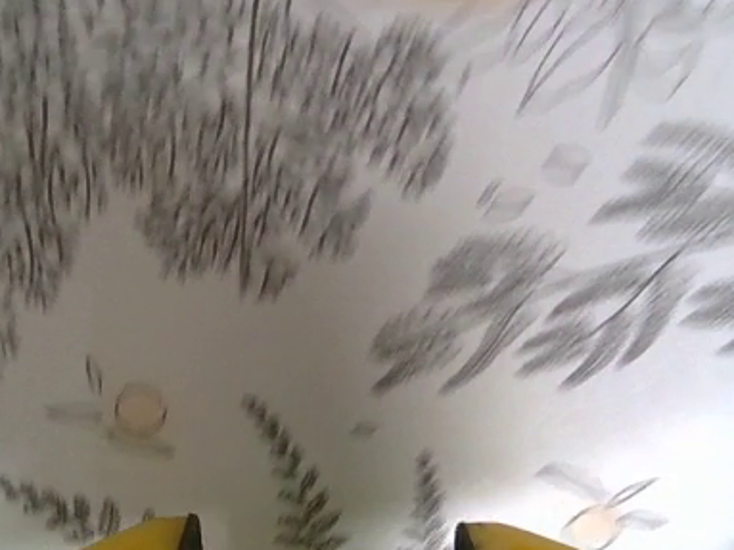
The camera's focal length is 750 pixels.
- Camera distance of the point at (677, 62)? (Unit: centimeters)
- 11.1 centimeters
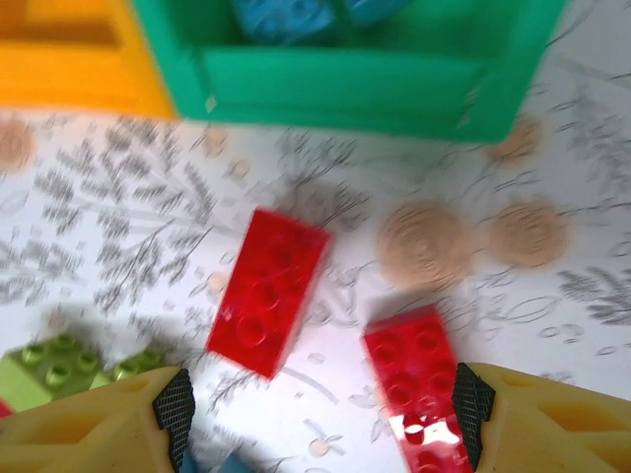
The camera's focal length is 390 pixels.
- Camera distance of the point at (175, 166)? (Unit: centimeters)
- 18.5 centimeters
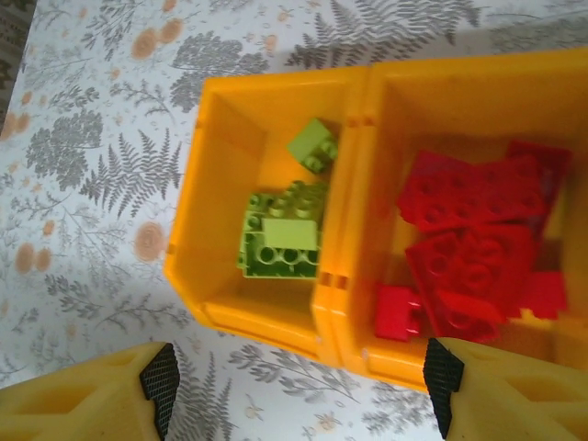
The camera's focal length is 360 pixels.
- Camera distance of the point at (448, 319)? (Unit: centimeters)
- 21.1 centimeters
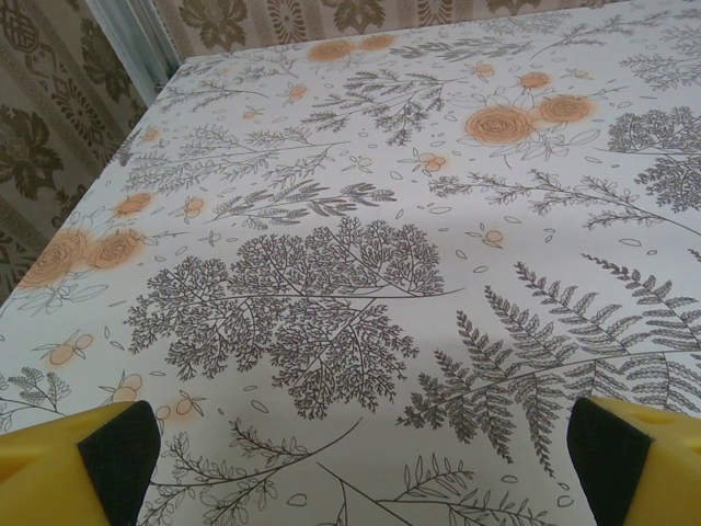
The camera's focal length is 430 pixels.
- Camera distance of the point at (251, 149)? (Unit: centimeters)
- 29.0 centimeters
